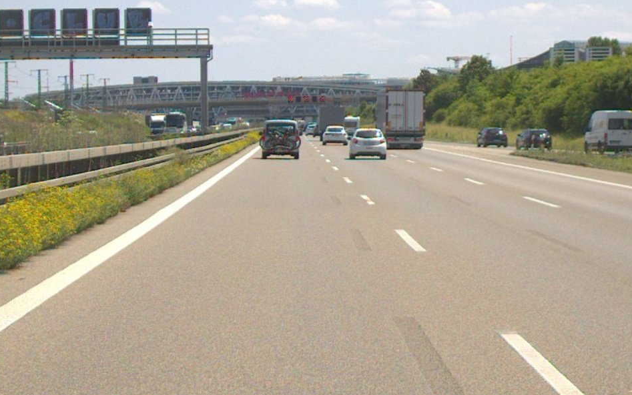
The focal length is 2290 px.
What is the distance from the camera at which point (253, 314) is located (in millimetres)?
18489

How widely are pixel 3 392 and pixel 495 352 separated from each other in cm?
394

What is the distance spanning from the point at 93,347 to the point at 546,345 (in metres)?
3.15

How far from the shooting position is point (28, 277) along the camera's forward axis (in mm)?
22686

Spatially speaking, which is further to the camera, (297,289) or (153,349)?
(297,289)

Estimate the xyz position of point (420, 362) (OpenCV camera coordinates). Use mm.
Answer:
(672, 1065, 14839)

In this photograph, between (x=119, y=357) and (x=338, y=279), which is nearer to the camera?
(x=119, y=357)

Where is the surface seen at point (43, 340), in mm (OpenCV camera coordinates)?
(-1931, 1009, 16203)

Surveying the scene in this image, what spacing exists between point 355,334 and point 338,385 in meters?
3.28

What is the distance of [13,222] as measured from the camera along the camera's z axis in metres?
24.1

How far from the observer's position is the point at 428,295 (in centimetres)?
2072

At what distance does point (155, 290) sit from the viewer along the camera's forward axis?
68.6 feet

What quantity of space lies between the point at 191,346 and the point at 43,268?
8.39 m

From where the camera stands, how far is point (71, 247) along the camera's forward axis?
92.3 ft

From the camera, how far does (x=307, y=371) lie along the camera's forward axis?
14.3m

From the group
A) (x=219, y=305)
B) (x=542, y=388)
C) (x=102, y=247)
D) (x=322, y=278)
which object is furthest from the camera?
(x=102, y=247)

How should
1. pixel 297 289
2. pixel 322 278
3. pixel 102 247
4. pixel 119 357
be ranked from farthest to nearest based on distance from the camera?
pixel 102 247, pixel 322 278, pixel 297 289, pixel 119 357

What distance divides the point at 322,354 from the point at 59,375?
6.69ft

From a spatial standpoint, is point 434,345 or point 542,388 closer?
point 542,388

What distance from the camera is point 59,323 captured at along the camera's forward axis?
17.5m

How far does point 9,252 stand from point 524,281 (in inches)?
200

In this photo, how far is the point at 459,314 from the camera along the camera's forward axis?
1867 centimetres

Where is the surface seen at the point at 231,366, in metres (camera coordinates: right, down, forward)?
(-0.53, 1.06, 14.47)
